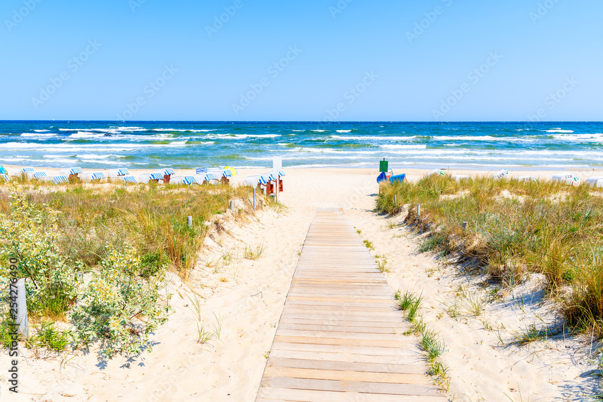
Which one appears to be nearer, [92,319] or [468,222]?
[92,319]

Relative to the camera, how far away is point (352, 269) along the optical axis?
5469mm

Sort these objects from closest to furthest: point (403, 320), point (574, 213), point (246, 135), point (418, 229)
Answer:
1. point (403, 320)
2. point (574, 213)
3. point (418, 229)
4. point (246, 135)

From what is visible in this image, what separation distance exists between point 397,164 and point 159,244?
23.7 m

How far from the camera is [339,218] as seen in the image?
9.35m

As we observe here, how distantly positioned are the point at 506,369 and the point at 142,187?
10.0 metres

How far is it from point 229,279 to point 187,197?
3468 mm

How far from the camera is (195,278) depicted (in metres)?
4.95

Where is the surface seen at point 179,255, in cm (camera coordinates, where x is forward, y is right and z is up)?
(496, -180, -80)

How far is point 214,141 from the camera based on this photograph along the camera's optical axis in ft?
140

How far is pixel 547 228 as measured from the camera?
4.66 m

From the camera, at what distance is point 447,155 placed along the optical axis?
103 ft

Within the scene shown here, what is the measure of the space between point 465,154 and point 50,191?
31817mm

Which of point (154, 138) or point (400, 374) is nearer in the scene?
point (400, 374)

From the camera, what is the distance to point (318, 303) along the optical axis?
4344 millimetres

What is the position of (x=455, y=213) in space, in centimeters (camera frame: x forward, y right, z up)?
(667, 307, -24)

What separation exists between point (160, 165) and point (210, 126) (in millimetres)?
55292

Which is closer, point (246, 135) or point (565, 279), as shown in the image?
point (565, 279)

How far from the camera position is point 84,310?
3.29m

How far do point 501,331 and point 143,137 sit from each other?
169ft

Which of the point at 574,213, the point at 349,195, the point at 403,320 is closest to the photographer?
the point at 403,320

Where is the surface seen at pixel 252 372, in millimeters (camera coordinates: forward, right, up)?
(3195, -468, -1633)

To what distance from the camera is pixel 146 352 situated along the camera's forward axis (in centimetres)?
337
